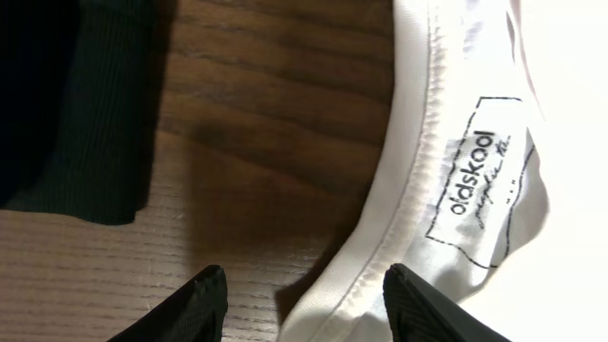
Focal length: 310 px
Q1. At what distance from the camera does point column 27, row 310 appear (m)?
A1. ~0.106 m.

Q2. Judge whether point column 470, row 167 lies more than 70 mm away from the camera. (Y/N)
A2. Y.

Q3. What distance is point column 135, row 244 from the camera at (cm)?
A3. ~10.8 cm.

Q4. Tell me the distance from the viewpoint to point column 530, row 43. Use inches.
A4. ~4.4 in.

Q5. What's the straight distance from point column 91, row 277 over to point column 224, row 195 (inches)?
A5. ~2.2 in.

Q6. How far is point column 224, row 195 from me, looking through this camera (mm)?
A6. ~110 mm.

